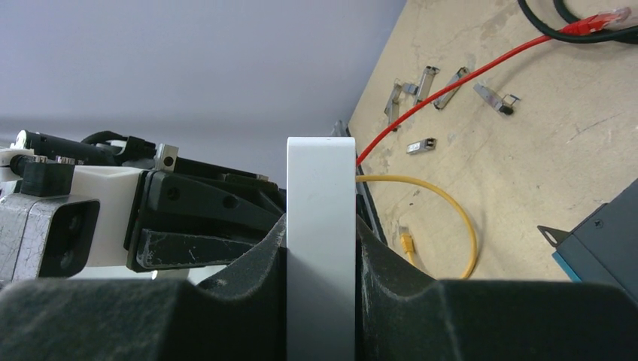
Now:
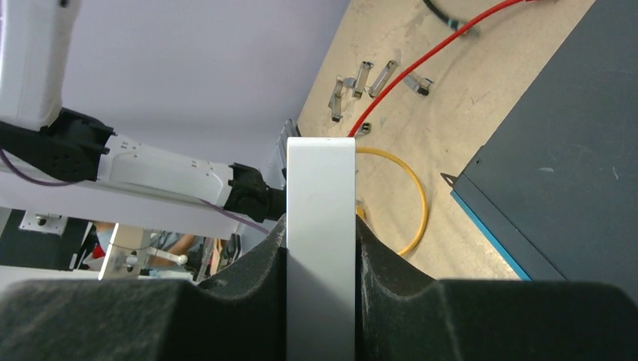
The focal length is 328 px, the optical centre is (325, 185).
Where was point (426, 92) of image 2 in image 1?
[510, 110]
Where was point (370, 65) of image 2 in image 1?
[435, 70]
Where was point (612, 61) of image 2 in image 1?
out of view
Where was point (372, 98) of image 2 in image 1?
[437, 110]
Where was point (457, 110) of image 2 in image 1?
[554, 139]
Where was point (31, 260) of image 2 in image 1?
hidden
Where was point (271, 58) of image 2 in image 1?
[322, 58]
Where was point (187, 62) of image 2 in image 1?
[237, 65]
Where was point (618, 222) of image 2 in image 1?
out of view
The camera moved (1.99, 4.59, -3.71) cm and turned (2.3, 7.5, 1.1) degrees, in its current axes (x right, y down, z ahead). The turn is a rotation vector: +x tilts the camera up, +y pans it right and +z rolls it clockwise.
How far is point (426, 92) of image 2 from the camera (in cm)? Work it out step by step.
Same point in image 1: (510, 110)
Lens distortion: small
With the camera's turn undone = (510, 110) rotated by (-2.3, -7.5, -1.1) degrees = (455, 125)
Disparity in y = 125 − 92 = 33 px
Pixels from centre = 125 − 185 = -60 px
Depth = (focal length × move down − pixels from centre × move ahead) ÷ disparity = (328 × 4.59 − (-60) × (-3.71)) ÷ 33 = (1505.52 − 222.6) ÷ 33 = 1282.92 ÷ 33 = 38.9 cm
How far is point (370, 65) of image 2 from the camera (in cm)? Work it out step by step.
Same point in image 1: (435, 70)
Lens distortion: small
With the camera's turn undone = (435, 70) rotated by (-2.3, -7.5, -1.1) degrees = (386, 87)
Disparity in y = 87 − 65 = 22 px
Pixels from centre = 87 − 185 = -98 px
Depth = (focal length × move down − pixels from centre × move ahead) ÷ disparity = (328 × 4.59 − (-98) × (-3.71)) ÷ 22 = (1505.52 − 363.58) ÷ 22 = 1141.94 ÷ 22 = 51.9 cm
